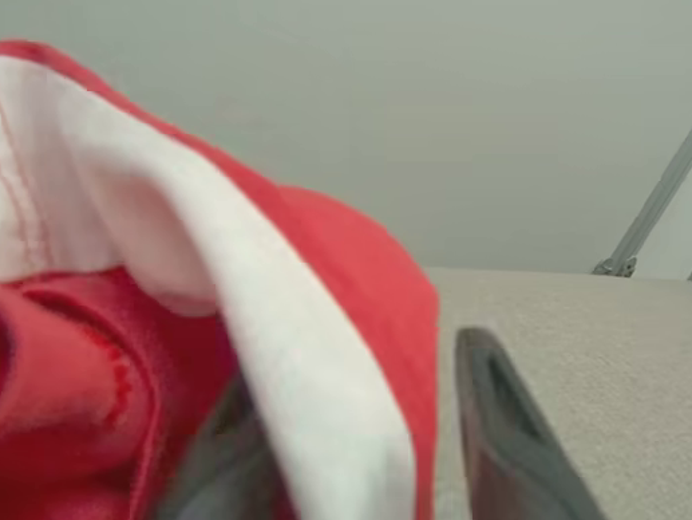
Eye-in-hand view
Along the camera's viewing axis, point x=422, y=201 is 829 millimeters out.
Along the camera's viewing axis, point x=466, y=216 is 894 millimeters out.
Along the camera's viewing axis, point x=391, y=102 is 718 millimeters out.
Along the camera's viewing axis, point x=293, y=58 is 628 millimeters out.
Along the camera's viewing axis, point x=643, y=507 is 289 millimeters out.
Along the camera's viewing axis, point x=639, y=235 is 1173 millimeters out.
